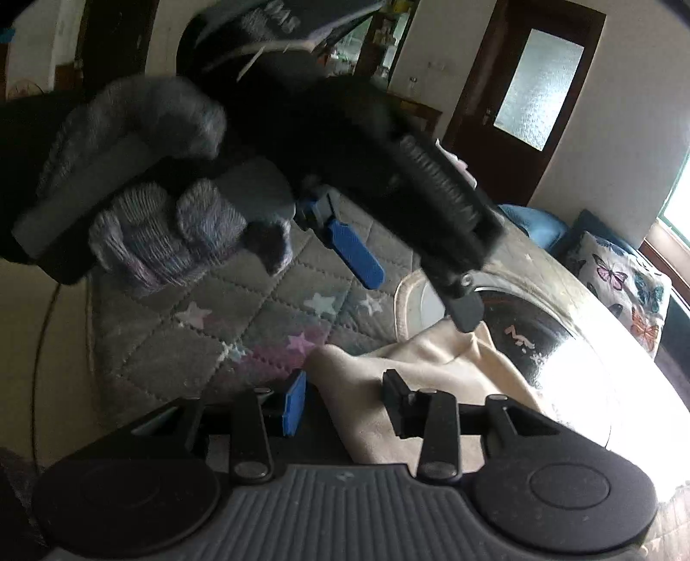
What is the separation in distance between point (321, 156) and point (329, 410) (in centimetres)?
12.9

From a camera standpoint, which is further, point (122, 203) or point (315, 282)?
point (315, 282)

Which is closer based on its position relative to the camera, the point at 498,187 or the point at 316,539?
the point at 316,539

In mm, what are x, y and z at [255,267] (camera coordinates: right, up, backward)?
(-74, 26, -259)

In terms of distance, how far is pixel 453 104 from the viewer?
2.077 metres

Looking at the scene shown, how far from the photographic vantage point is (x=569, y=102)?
53.99 inches

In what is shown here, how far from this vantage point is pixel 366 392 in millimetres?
165

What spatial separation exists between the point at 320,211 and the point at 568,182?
6.805 feet

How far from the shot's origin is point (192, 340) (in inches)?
7.46

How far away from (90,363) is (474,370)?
0.843ft

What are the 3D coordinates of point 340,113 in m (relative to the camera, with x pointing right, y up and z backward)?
(-0.001, 0.055, -0.083)

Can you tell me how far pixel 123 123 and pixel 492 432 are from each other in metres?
0.151

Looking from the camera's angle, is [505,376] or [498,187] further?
[498,187]

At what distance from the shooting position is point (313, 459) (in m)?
0.155

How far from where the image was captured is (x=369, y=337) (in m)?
0.239

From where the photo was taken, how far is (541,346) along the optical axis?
303 mm

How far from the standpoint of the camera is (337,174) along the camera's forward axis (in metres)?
0.105
